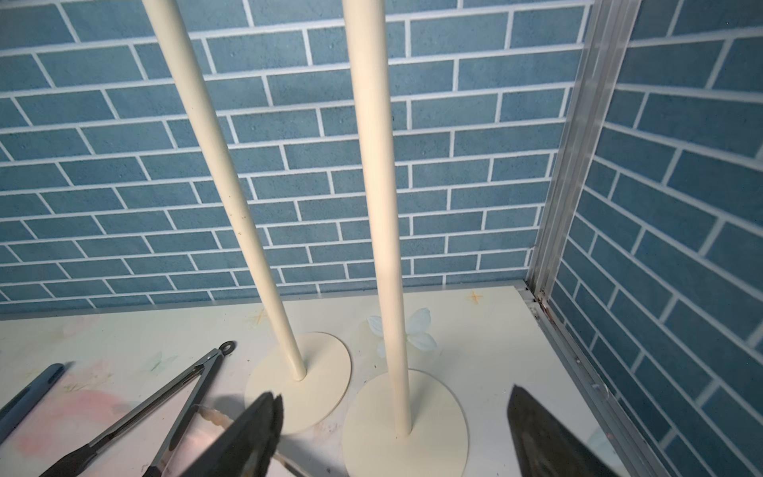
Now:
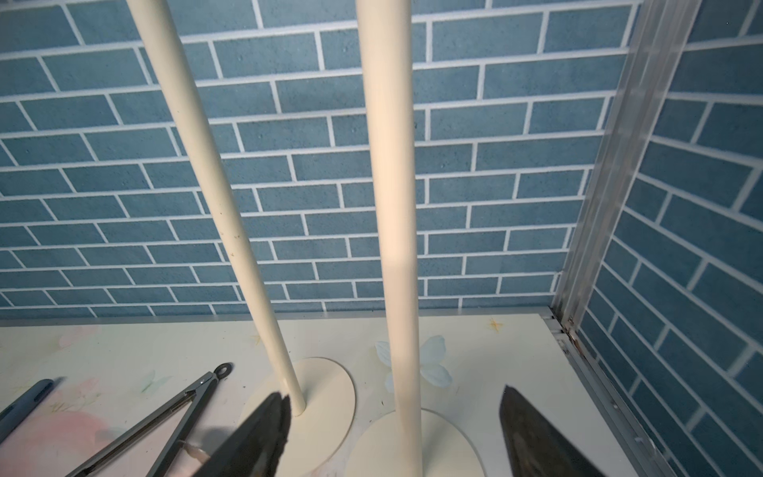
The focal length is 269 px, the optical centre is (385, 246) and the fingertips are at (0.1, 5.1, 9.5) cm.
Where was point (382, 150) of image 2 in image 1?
[368, 149]
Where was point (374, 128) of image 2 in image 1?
[361, 129]
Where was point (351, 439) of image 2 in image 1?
[348, 397]
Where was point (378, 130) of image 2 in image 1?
[365, 130]
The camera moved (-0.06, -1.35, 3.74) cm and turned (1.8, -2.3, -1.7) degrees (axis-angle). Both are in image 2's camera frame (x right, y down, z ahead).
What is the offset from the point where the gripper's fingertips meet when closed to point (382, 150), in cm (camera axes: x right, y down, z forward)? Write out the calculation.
Same point in image 1: (368, 149)
Lens distortion: small
Corrected for the turn = (368, 149) rotated by (-1.8, 2.3, 1.7) degrees = (382, 158)
Shift in y = 158 - 150 = 8 px, too small to triangulate
Estimated depth ≈ 10.6 cm
Right of the camera ≈ -0.1 cm
Down from the camera ≈ -3.6 cm
Offset = (right, down, depth) - fingertips = (-0.1, -3.6, 10.6) - (0.1, 5.1, 9.5) = (-0.2, -8.7, 1.1) cm
Would closing now pinch that exact spot? no
